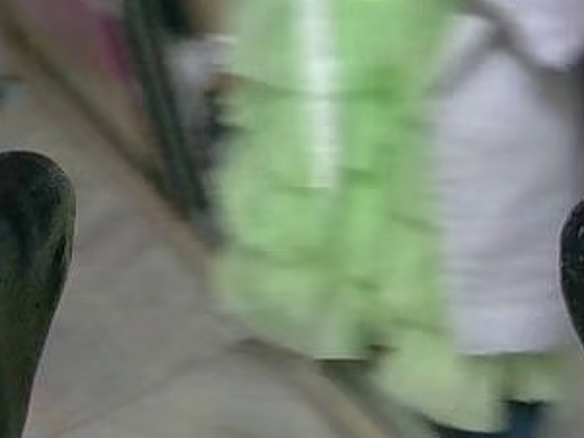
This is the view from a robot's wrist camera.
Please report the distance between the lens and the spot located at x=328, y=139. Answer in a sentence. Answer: I'd say 71.5 cm.
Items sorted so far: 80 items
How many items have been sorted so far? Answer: 80 items
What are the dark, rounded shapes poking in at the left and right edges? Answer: They look like the fingers of the gripper that the camera is mounted on.
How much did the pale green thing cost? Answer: I can't tell its price from a photo.
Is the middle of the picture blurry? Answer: Yes, the things in the middle of the picture are quite blurry.
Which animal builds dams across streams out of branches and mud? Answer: Beavers build dams out of branches and mud.
